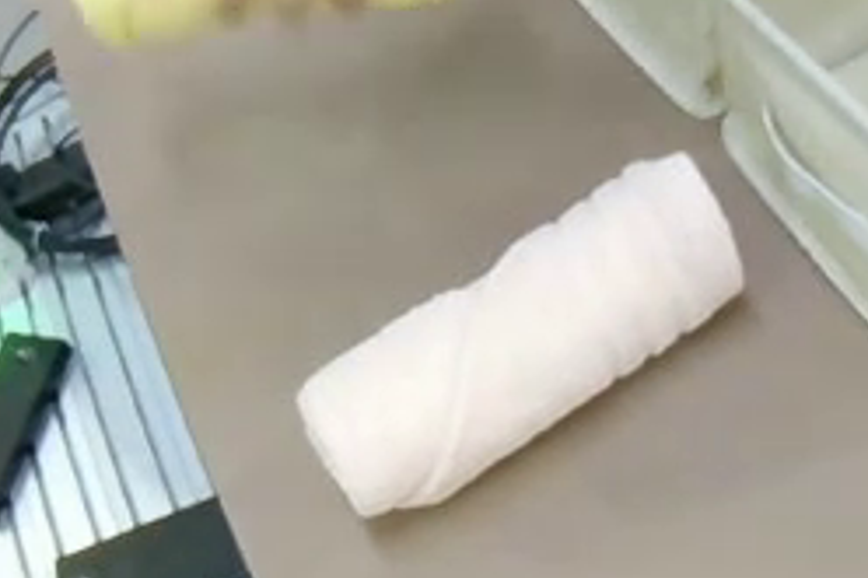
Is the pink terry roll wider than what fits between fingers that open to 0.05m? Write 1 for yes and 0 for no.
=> 1
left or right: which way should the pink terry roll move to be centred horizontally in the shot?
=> Left.
